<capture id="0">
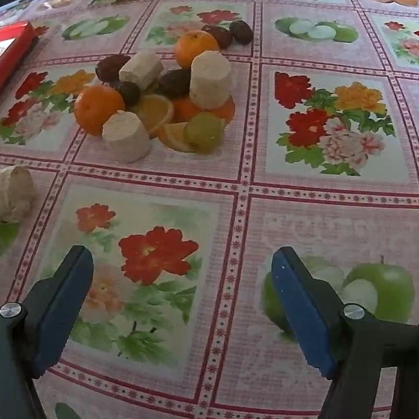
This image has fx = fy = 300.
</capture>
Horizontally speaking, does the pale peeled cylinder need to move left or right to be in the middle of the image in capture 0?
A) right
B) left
A

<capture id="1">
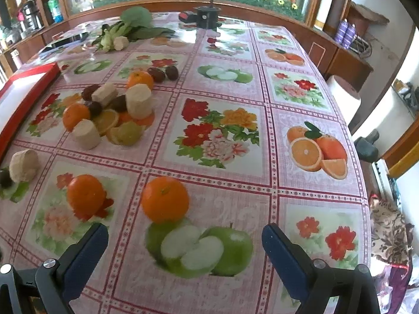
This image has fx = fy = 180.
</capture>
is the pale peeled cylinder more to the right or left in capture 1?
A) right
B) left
B

